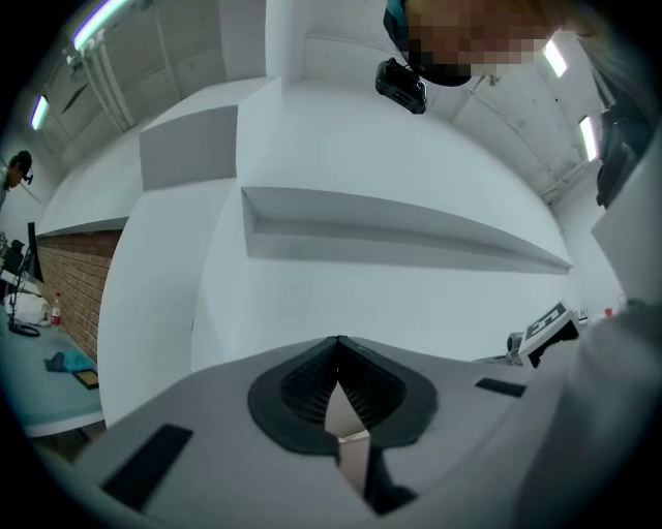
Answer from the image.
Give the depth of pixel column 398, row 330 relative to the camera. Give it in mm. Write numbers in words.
four hundred fifty-five millimetres
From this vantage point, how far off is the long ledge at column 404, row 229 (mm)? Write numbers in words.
five hundred seventy-eight millimetres
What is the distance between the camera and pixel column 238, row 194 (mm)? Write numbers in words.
three hundred sixty-five millimetres
